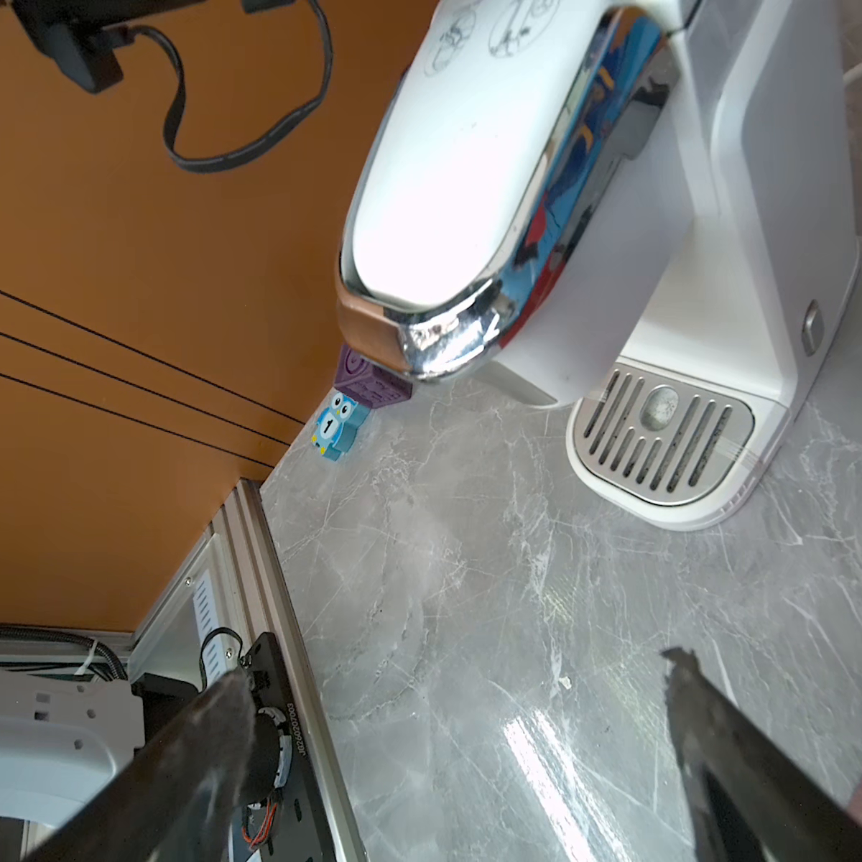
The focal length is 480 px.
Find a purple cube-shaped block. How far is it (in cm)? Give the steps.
Pixel: (371, 384)
Edge pixels: (338, 365), (399, 401)
Size in pixels = √((399 − 338)² + (401 − 365)²) = 71 px
Physical size ≈ 6.8 cm
Depth = focal length × physical size / size in pixels = 480 × 6.8 / 71 = 46.0 cm
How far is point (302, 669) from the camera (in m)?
0.458
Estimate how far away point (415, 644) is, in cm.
38.1
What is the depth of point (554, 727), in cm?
29.6
